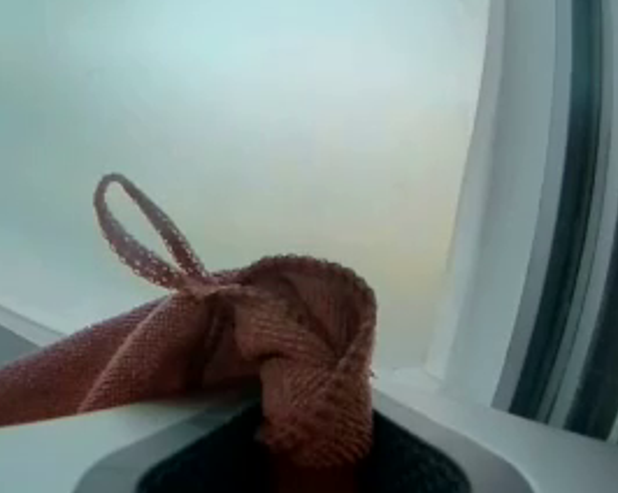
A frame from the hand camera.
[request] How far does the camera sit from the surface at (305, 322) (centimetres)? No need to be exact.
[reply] 8 centimetres
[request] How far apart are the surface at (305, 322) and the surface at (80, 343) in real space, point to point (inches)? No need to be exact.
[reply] 3 inches
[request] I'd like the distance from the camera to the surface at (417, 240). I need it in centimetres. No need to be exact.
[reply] 13 centimetres
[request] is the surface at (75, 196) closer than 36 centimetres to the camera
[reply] Yes
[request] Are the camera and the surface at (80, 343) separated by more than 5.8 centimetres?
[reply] Yes
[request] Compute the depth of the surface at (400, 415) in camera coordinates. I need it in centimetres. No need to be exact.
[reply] 8 centimetres
